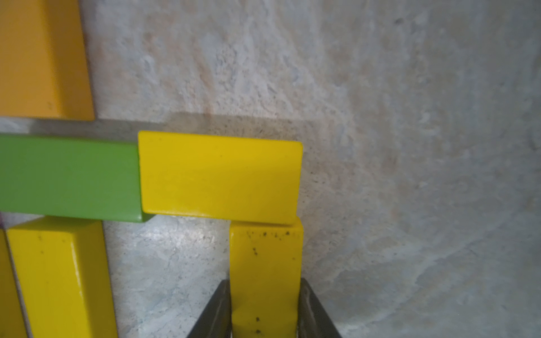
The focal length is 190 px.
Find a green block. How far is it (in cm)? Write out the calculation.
Position in the image: (68, 178)
Endpoints: (73, 217), (78, 138)
Apparent span = sqrt((78 - 73)^2 + (217 - 138)^2) = 79 px
True span ≈ 3.0 cm
Distance from the camera = focal length * true span / apparent span = 190 * 3.0 / 79 = 7.2 cm
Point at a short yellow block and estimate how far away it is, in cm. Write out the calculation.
Position in the image: (219, 178)
Endpoints: (140, 172), (299, 183)
Apparent span = sqrt((299 - 140)^2 + (183 - 172)^2) = 159 px
True span ≈ 6.0 cm
Distance from the camera = focal length * true span / apparent span = 190 * 6.0 / 159 = 7.2 cm
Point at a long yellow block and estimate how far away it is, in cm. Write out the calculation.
Position in the image: (266, 257)
Endpoints: (230, 277), (300, 277)
Apparent span = 300 - 230 = 70 px
True span ≈ 3.0 cm
Distance from the camera = focal length * true span / apparent span = 190 * 3.0 / 70 = 8.1 cm
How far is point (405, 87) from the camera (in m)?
0.077
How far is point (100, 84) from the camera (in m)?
0.080
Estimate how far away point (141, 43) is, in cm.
7.7
